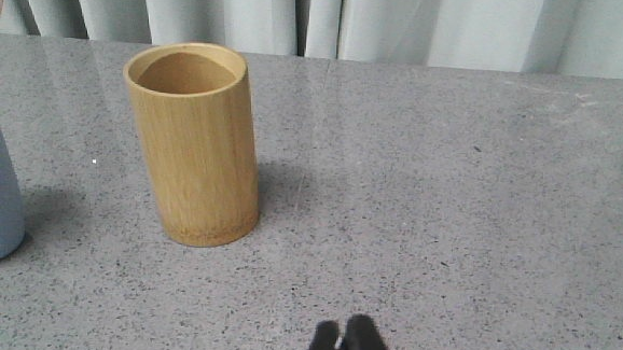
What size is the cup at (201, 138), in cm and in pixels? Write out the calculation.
Actual size ≈ 14.7 cm
Edges: (178, 44), (228, 242)
Apparent size = √((228 − 178)² + (242 − 44)²) = 204 px
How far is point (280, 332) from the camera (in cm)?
34.9
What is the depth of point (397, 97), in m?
0.610
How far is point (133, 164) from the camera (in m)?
0.483
